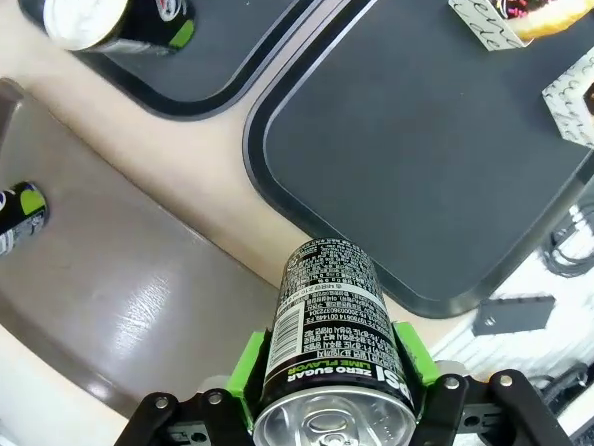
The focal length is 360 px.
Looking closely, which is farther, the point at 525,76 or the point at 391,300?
the point at 391,300

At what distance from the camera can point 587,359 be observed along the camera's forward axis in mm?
554

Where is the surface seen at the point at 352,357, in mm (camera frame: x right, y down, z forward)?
(16, 38, 97)

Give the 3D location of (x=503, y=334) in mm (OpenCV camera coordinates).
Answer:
(349, 184, 521)

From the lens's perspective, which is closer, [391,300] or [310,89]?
[310,89]

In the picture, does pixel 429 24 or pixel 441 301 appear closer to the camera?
pixel 429 24

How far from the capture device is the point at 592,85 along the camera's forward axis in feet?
0.649

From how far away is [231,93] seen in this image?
0.845ft

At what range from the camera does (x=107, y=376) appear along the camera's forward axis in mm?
375

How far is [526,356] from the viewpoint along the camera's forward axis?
1.788 feet

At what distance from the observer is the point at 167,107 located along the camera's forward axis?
259 mm

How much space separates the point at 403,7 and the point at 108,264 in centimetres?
33.8

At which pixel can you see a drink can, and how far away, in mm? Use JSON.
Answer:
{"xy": [328, 338], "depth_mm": 105}

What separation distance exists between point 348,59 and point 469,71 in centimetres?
9.7

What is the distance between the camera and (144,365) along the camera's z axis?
1.189 ft

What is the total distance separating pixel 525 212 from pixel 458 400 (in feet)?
0.898

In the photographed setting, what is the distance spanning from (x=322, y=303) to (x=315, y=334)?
0.056 feet

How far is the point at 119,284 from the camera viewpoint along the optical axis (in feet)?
1.056
